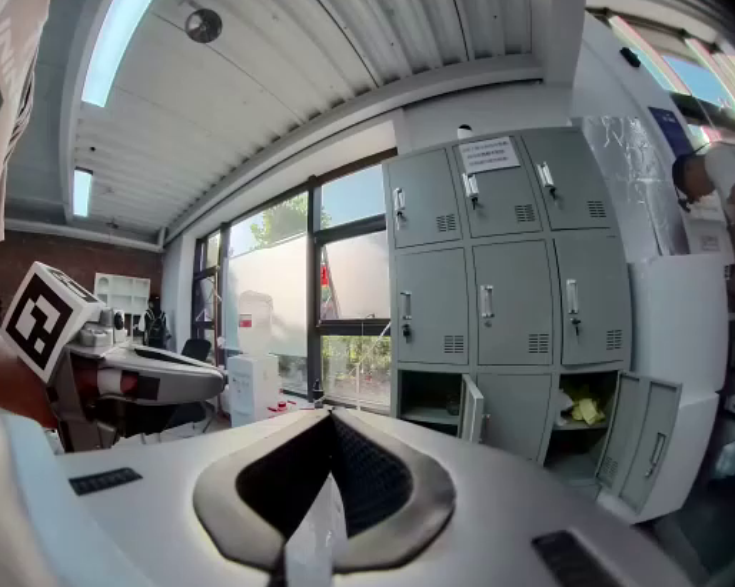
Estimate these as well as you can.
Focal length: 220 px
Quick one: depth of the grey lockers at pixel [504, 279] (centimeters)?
Roughly 69.4 cm.
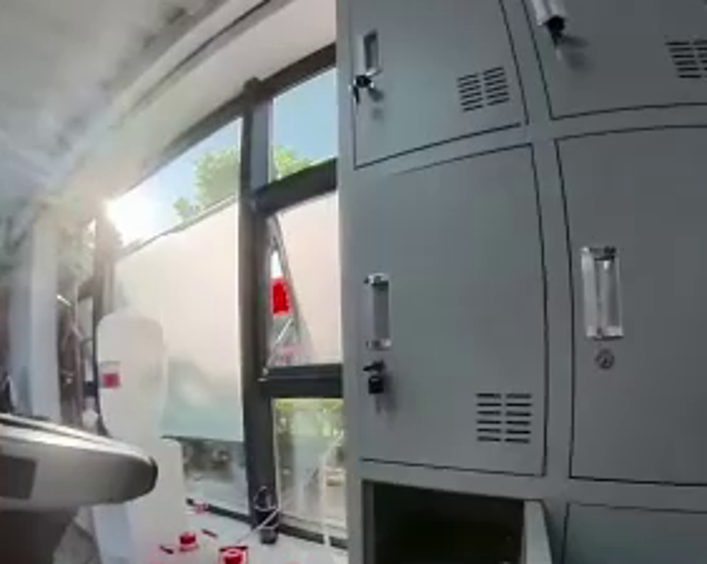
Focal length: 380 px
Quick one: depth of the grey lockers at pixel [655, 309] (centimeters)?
Roughly 35.7 cm.
